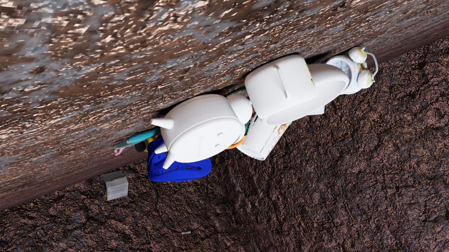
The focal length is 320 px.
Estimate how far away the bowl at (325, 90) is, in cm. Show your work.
Edge pixels: (324, 63), (276, 124)
True span across the view ≈ 14.8 cm
Span in the image = √((324 - 276)² + (124 - 63)²) = 78 px
Depth = focal length × true span / span in the image = 320 × 14.8 / 78 = 60.7 cm
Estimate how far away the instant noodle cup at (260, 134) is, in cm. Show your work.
Edge pixels: (236, 148), (291, 122)
True span across the view ≈ 15.6 cm
Span in the image = √((291 - 236)² + (148 - 122)²) = 61 px
Depth = focal length × true span / span in the image = 320 × 15.6 / 61 = 81.8 cm
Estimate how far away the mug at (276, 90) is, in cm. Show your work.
Edge pixels: (249, 97), (310, 72)
True span across the view ≈ 9.4 cm
Span in the image = √((310 - 249)² + (97 - 72)²) = 66 px
Depth = focal length × true span / span in the image = 320 × 9.4 / 66 = 45.6 cm
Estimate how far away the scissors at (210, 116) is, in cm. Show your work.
Edge pixels: (155, 119), (249, 119)
True span across the view ≈ 17.1 cm
Span in the image = 249 - 155 = 94 px
Depth = focal length × true span / span in the image = 320 × 17.1 / 94 = 58.2 cm
